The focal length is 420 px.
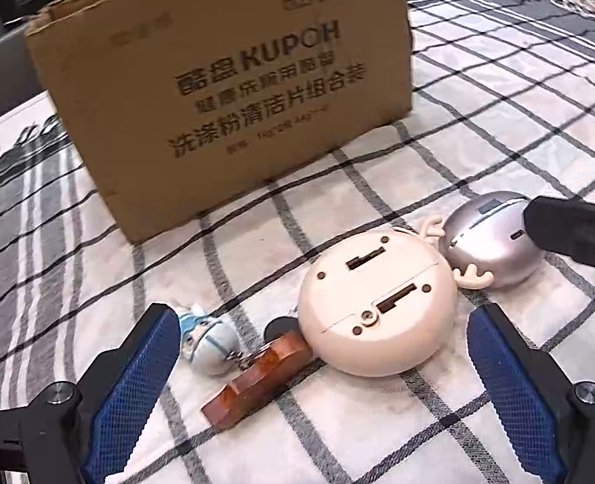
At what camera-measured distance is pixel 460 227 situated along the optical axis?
0.634ft

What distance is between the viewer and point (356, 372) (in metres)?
0.166

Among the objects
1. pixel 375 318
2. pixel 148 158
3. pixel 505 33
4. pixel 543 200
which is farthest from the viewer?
pixel 505 33

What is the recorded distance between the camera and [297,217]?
25.6 cm

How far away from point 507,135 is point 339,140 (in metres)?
0.126

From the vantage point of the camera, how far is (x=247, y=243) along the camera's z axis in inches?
9.83

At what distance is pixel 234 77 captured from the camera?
8.58 inches

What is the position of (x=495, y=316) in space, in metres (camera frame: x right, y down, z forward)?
(0.052, 0.021, 0.100)

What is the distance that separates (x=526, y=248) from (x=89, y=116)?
0.756 ft

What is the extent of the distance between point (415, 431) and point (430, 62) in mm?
336

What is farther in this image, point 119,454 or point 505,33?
point 505,33

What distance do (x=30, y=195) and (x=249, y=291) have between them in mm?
263

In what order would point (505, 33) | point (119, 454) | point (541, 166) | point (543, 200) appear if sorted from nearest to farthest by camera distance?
1. point (119, 454)
2. point (543, 200)
3. point (541, 166)
4. point (505, 33)

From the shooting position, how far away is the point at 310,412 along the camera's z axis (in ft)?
0.573

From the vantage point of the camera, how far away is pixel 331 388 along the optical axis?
0.592ft

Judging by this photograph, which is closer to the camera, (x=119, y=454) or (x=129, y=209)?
(x=119, y=454)

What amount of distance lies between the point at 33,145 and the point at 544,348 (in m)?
0.517

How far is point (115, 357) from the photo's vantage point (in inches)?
3.57

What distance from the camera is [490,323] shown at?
99mm

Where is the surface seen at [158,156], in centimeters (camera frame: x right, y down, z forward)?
(-8.1, -4.8, 22.7)

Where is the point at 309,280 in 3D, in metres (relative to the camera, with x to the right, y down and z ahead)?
(0.005, 0.017, 0.186)

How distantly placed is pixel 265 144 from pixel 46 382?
201 mm

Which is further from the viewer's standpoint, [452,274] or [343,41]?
[343,41]
